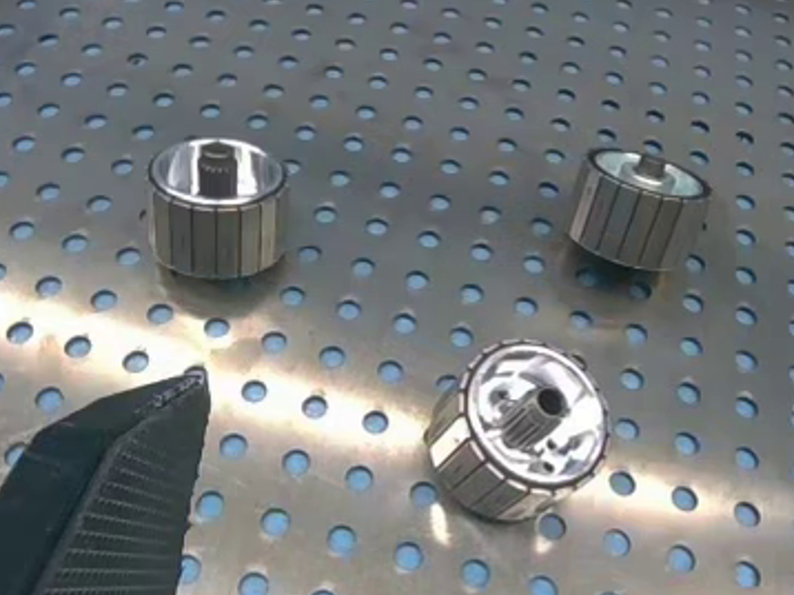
* **width of the metal roller at pixel <639, 209> in scene:** 1.5 in
